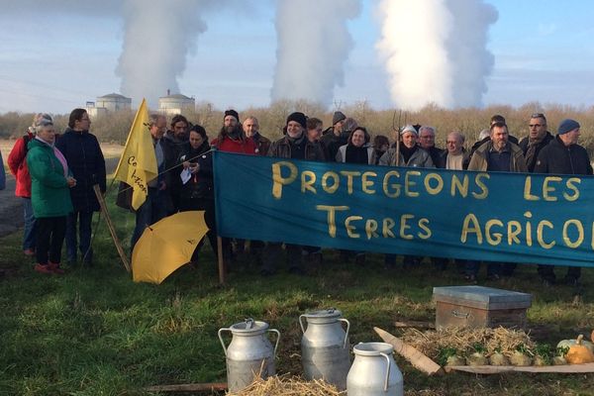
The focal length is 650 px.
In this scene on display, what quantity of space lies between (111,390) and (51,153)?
4.21 metres

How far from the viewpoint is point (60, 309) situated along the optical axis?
6.55 metres

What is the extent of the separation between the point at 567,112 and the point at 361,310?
5048 centimetres

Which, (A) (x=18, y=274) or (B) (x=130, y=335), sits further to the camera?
(A) (x=18, y=274)

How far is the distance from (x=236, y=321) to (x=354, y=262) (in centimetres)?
335

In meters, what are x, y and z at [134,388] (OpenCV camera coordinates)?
(-1.18, 1.39, 4.70)

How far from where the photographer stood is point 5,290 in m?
7.46

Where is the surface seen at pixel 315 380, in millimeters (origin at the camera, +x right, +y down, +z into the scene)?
(116, 1155, 4086)

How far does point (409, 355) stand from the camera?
5379mm

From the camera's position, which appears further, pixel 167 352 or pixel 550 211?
pixel 550 211

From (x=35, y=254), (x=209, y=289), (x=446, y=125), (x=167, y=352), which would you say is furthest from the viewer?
(x=446, y=125)

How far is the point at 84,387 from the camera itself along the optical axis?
4.79 m

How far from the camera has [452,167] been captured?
9023 millimetres

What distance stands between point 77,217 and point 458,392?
263 inches

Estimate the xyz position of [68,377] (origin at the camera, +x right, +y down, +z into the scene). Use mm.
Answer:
(-1757, 1384, 4977)

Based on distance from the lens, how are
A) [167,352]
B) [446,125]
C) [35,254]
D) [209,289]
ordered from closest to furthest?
1. [167,352]
2. [209,289]
3. [35,254]
4. [446,125]

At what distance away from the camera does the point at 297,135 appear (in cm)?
862

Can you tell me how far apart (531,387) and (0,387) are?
395 centimetres

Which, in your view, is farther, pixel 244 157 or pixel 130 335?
pixel 244 157

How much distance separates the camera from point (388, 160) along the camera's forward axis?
9.28m

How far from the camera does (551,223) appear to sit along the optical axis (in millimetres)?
7898

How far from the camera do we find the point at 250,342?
4246 millimetres

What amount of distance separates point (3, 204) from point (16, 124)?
67.5m
